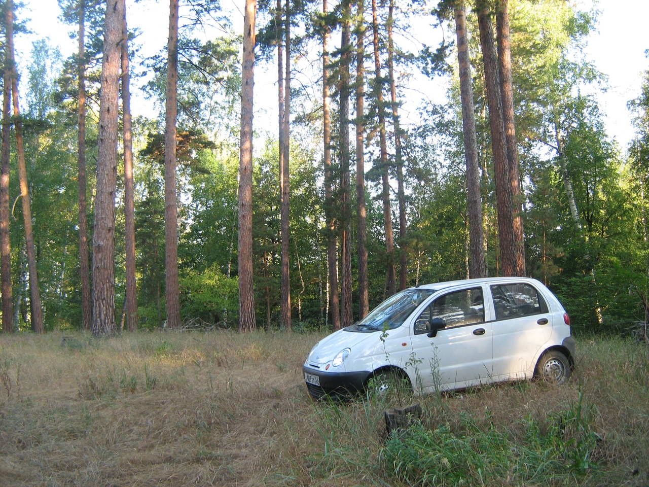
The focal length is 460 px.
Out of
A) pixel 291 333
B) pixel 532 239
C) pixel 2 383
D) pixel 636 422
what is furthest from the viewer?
pixel 532 239

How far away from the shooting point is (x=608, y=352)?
7734 mm

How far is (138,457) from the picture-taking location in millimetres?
4773

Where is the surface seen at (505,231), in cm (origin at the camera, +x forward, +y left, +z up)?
(1216, -478, 33)

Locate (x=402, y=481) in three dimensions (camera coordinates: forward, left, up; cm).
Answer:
(359, -61, -185)

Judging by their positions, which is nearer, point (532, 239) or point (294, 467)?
point (294, 467)

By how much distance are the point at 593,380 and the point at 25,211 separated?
24.5 m

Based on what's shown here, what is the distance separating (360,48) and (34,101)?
941 inches

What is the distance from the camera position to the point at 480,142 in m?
25.2

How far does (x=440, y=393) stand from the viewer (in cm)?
516

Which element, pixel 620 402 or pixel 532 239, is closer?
pixel 620 402

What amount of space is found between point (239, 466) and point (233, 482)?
274mm

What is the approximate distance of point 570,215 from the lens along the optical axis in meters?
25.8

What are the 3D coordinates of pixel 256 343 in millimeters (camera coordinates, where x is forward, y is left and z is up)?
(11055, 1622, -2400)

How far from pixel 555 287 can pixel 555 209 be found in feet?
14.1

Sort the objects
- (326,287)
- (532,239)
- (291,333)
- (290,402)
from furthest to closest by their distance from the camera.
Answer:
1. (326,287)
2. (532,239)
3. (291,333)
4. (290,402)

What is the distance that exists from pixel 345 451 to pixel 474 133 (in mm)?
12544

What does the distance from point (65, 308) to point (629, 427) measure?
39.0 metres

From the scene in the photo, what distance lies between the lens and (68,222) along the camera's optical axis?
32.9m

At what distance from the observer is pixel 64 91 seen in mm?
21391

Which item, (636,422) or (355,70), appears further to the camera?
(355,70)

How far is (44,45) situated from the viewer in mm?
33094

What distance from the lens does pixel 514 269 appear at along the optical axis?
1212cm
